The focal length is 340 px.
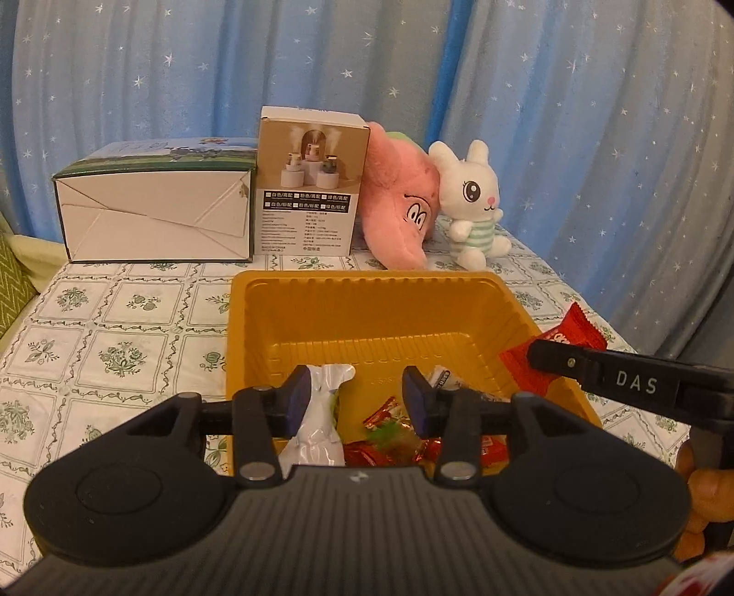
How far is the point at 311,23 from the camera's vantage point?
1.678 ft

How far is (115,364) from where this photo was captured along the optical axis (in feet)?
0.829

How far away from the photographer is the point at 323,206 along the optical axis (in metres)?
0.430

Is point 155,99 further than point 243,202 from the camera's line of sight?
Yes

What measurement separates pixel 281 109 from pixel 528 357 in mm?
396

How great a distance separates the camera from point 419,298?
1.097 feet

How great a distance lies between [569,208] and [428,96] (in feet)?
1.568

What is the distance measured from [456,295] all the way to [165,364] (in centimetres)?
29.3

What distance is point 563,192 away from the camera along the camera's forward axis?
71.9 centimetres

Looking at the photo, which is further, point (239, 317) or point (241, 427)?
point (239, 317)

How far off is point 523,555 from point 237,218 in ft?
1.344

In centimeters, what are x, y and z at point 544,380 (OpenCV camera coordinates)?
(11.8, 5.7, 19.0)

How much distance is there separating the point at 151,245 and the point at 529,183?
78.0cm

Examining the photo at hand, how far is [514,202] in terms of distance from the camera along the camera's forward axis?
2.465 feet

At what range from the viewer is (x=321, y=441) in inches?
8.56

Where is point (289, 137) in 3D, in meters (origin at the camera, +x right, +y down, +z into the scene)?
(-0.081, -0.179, 0.369)

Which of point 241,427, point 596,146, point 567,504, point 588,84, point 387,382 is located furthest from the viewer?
point 596,146

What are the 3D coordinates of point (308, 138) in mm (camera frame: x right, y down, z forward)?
(-58, -179, 374)

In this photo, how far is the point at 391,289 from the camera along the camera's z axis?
1.054ft

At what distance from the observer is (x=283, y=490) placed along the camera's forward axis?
54 mm

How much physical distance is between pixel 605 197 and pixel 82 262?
107.7cm

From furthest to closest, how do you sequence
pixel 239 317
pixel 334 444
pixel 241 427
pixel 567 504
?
1. pixel 239 317
2. pixel 334 444
3. pixel 241 427
4. pixel 567 504

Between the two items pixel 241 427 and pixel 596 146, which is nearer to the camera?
pixel 241 427
